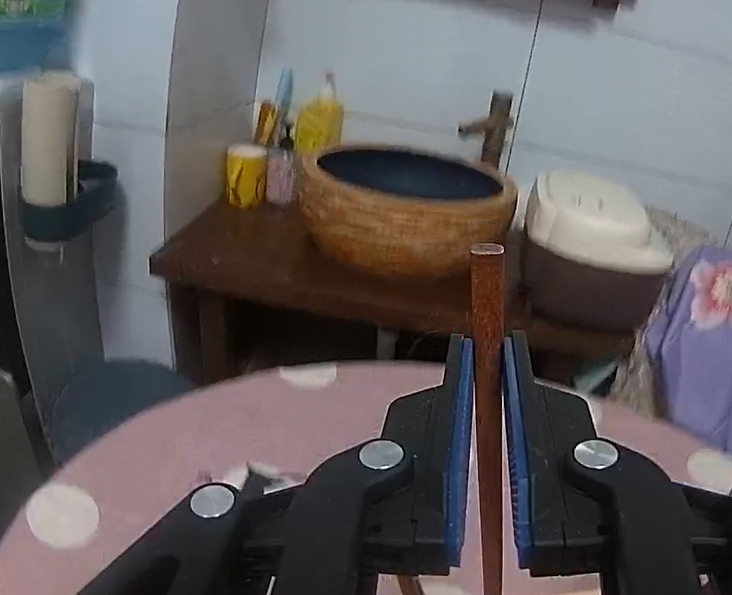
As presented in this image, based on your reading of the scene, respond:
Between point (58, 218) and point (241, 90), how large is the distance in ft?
1.75

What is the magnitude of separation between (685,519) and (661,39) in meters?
1.22

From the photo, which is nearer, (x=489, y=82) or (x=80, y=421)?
(x=80, y=421)

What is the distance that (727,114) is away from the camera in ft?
3.29

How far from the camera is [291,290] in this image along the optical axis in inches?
32.78

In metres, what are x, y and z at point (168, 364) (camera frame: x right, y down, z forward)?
(-0.396, 0.140, 1.036)

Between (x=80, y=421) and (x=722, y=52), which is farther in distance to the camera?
(x=722, y=52)

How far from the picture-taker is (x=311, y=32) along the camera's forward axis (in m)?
1.09

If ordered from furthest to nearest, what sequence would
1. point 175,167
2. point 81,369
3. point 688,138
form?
point 688,138
point 81,369
point 175,167

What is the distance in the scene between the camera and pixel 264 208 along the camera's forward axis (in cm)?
108.6

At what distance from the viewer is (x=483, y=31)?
1.03 m

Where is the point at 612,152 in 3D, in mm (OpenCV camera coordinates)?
(544, -317, 1098)

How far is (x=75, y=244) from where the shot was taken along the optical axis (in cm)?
87.8

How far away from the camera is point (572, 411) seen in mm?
93

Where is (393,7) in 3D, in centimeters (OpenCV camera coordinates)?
(3.8, -60.3, 103.7)

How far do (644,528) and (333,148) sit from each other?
1014 millimetres

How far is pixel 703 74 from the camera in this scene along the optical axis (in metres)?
0.98

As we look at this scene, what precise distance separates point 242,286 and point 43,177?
0.35 m

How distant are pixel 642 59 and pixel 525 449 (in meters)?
1.19

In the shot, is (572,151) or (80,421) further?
(572,151)

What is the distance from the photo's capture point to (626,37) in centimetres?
97.6

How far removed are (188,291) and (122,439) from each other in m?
0.52

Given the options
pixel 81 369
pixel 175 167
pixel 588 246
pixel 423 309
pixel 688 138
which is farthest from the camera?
pixel 688 138
